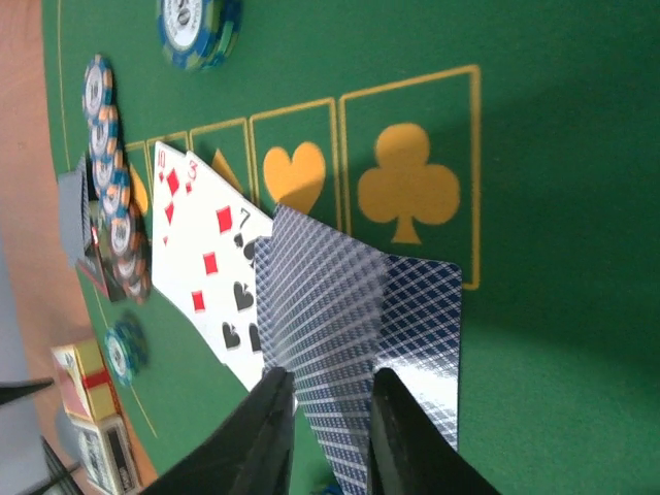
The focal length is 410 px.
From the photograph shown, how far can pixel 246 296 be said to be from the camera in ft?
0.56

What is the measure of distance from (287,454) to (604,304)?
75mm

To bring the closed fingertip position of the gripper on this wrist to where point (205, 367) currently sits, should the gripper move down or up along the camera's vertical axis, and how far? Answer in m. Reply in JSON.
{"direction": "down", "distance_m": 0.030}

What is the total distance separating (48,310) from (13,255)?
14.7 centimetres

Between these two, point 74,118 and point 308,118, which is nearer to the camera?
point 308,118

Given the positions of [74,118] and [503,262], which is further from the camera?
[74,118]

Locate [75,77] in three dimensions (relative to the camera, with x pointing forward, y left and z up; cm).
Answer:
(26.5, 16.9, 11.2)

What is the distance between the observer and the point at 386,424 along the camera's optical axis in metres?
0.07

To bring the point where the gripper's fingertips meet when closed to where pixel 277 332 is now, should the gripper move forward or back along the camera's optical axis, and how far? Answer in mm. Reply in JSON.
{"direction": "forward", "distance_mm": 50}

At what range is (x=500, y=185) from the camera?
95 mm

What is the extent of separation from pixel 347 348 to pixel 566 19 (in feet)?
0.28

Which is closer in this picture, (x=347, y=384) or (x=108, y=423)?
(x=347, y=384)

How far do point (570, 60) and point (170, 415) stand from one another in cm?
27.7

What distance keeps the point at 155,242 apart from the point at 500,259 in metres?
0.18

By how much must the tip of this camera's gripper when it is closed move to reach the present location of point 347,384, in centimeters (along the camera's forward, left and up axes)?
(0.5, -0.3, 0.0)

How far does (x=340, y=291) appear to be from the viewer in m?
0.11

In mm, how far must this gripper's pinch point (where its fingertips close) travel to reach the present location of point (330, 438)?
21

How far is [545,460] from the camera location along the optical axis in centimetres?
10.0

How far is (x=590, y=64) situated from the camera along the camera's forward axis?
0.08 m

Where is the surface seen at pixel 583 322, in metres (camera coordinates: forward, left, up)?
(0.089, -0.056, -0.017)

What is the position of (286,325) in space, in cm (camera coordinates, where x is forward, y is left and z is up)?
(13.7, 1.5, -2.7)

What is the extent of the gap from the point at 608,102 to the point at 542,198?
0.02 metres

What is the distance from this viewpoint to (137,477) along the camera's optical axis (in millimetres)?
332

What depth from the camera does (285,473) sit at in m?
0.08

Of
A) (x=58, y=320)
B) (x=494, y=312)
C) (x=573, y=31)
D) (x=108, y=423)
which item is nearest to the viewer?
(x=573, y=31)

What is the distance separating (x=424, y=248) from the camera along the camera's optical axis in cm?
11.2

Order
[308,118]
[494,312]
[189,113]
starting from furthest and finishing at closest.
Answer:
[189,113], [308,118], [494,312]
